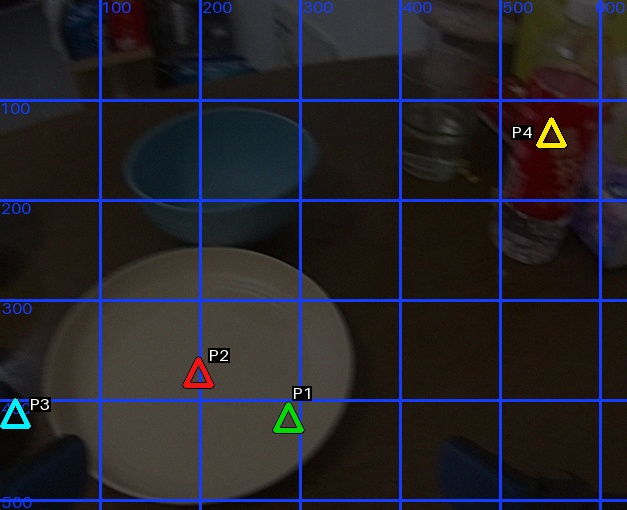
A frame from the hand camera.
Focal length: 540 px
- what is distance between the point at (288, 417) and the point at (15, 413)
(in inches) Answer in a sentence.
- The vector from the point at (288, 417) to the point at (15, 413) has a length of 7.6 inches.
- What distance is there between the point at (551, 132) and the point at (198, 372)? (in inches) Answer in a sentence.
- The actual distance between the point at (551, 132) and the point at (198, 372) is close to 11.9 inches.
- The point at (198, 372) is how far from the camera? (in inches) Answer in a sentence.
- The point at (198, 372) appears at a camera distance of 13.8 inches.
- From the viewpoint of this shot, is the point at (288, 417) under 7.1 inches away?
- No.
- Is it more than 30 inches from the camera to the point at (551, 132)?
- No.
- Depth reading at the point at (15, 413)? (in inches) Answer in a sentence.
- The point at (15, 413) has a depth from the camera of 12.7 inches.
